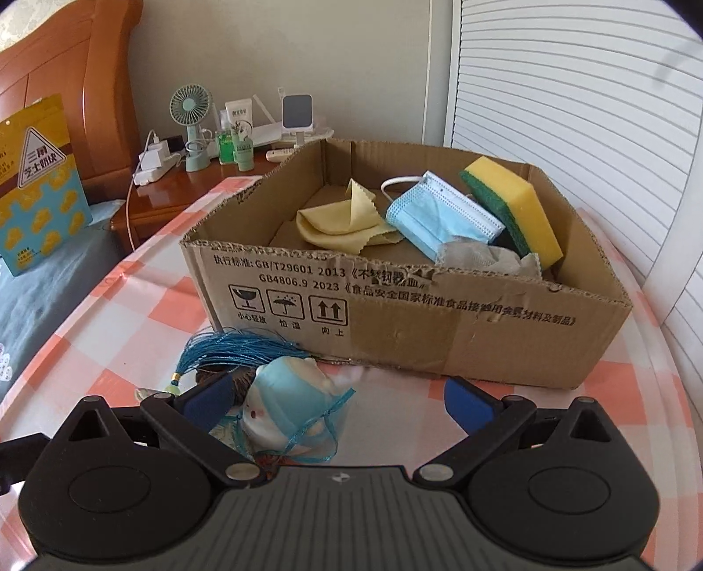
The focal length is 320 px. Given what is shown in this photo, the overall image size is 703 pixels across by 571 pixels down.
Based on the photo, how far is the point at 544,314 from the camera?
0.137m

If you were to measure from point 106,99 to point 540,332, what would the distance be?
2.936 ft

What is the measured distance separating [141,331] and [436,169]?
1.099ft

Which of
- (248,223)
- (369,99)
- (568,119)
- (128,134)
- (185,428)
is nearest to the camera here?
(185,428)

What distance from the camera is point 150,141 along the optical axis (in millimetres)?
638

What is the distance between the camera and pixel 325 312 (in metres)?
0.174

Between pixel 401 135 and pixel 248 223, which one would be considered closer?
pixel 248 223

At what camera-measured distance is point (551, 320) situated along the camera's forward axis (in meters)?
0.138

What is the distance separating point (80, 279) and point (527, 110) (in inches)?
34.87

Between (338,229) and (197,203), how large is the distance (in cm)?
25.0

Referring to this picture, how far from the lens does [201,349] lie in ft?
0.610

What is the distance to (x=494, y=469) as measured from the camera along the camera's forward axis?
0.182 feet

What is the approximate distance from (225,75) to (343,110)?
0.351 metres

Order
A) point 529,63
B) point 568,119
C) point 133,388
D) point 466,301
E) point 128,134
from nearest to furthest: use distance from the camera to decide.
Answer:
point 466,301 < point 133,388 < point 568,119 < point 529,63 < point 128,134

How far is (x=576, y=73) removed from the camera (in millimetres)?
307

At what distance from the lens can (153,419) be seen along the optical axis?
0.074 metres

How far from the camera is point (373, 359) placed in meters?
0.190

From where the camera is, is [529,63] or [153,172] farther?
[153,172]

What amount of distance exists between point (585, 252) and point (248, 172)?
62.4 cm

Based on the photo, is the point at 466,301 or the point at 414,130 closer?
the point at 466,301

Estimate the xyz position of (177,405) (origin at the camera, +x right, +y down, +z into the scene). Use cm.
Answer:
(-5.2, 3.3, 9.2)

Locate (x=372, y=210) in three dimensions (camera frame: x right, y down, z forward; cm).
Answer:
(2.6, -7.5, 25.9)

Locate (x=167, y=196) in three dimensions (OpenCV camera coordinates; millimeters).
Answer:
(-347, -213, 570)
